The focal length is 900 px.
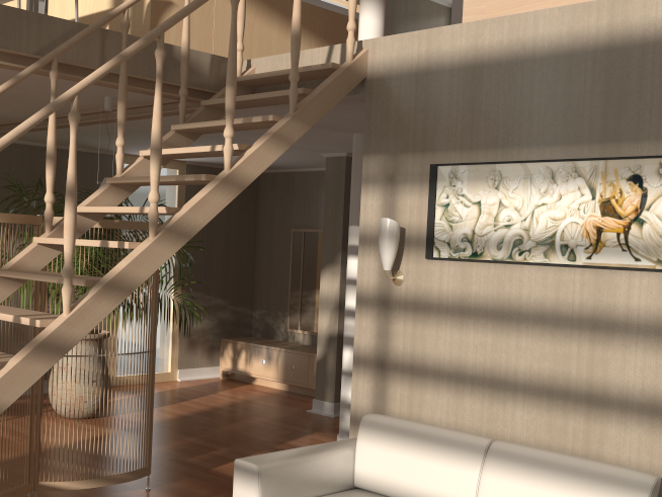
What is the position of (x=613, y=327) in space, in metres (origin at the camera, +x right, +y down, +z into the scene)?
(1.24, 0.35, 3.97)

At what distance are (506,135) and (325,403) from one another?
4411 millimetres

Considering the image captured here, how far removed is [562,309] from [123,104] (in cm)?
258

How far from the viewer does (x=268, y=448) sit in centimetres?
672

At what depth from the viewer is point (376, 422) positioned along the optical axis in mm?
4316

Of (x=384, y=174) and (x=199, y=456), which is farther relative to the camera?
(x=199, y=456)

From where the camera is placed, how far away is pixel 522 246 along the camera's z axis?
428 cm

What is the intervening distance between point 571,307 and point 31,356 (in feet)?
7.77

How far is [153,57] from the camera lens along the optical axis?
5.24 metres

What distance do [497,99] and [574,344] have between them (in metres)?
1.24

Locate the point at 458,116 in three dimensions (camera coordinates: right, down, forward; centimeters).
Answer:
(64, -66, 458)

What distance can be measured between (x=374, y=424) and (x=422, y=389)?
1.51 feet

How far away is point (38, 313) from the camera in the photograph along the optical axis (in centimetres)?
400

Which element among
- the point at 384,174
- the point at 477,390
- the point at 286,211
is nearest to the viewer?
the point at 477,390

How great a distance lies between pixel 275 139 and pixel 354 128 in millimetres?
2003

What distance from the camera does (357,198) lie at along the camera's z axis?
6.71 meters

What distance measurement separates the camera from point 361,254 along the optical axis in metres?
4.98

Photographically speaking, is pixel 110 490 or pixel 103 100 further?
pixel 103 100

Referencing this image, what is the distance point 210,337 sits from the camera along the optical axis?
10085mm

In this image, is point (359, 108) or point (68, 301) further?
point (359, 108)

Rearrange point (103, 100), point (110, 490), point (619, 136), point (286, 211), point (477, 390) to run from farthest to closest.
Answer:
point (286, 211), point (103, 100), point (110, 490), point (477, 390), point (619, 136)

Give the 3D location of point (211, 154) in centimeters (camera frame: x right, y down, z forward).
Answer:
(-64, -50, 475)

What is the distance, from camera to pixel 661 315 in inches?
151
